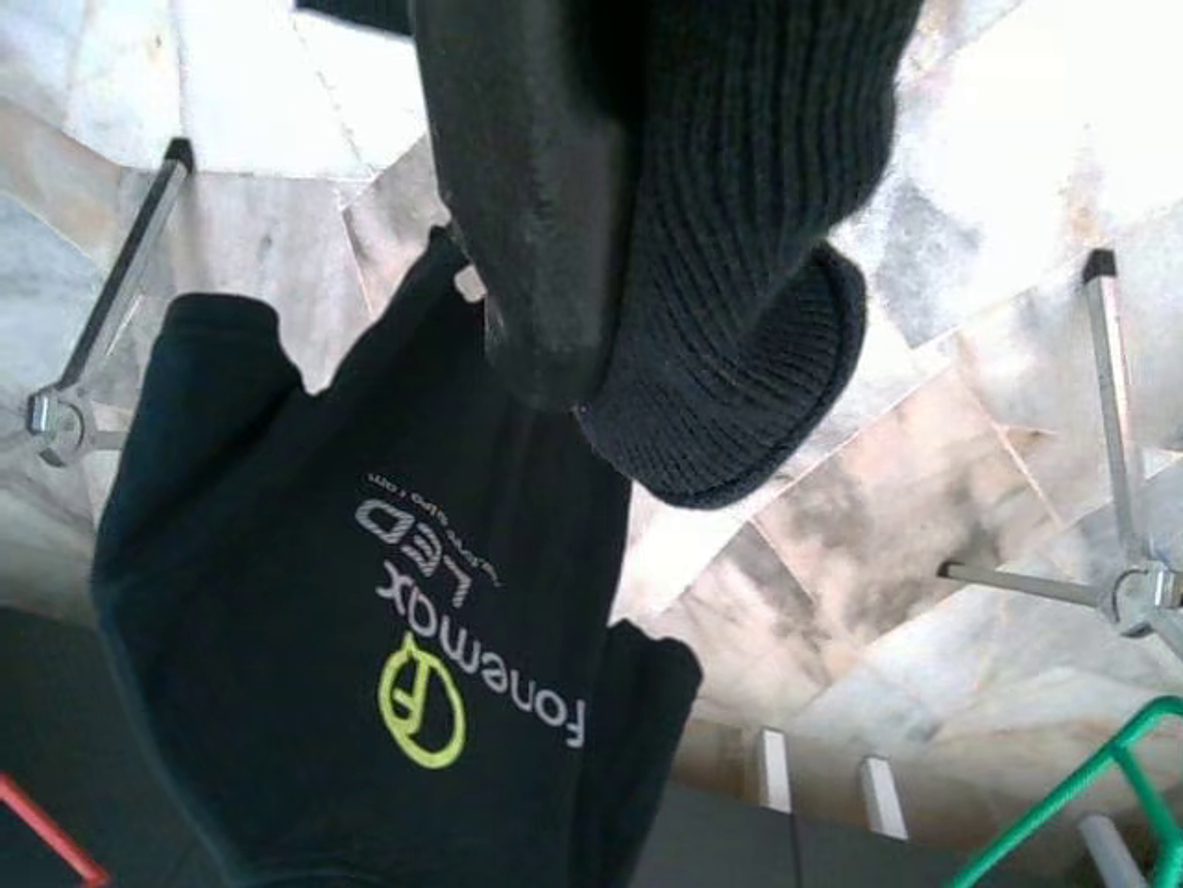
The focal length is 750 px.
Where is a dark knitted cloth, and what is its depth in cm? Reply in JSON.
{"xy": [769, 106], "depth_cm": 6.3}
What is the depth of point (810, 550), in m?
1.08
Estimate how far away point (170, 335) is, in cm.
41.5
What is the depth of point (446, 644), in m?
0.45
